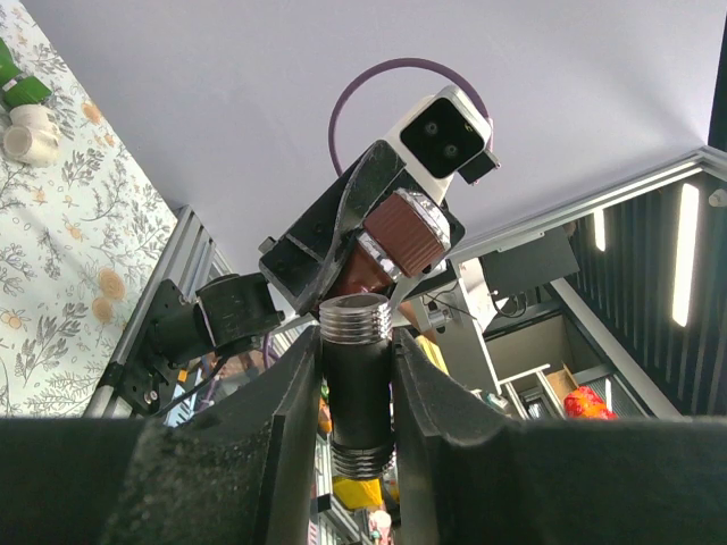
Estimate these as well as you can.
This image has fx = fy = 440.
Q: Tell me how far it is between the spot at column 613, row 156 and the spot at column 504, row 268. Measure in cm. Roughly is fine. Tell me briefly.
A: Roughly 33 centimetres in a straight line.
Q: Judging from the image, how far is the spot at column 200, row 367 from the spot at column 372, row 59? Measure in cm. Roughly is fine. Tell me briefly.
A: About 52 centimetres, straight-line.
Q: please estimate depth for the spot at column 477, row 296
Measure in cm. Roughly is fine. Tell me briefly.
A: Maybe 107 centimetres.
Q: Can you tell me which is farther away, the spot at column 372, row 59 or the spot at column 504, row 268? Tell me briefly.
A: The spot at column 504, row 268.
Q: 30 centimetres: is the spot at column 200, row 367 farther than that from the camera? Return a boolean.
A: True
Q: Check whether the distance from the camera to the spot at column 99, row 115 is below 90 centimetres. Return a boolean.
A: True
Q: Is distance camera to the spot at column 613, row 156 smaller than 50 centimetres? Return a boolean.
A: False
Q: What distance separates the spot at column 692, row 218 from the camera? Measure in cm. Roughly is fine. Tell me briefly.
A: Close to 298 centimetres.
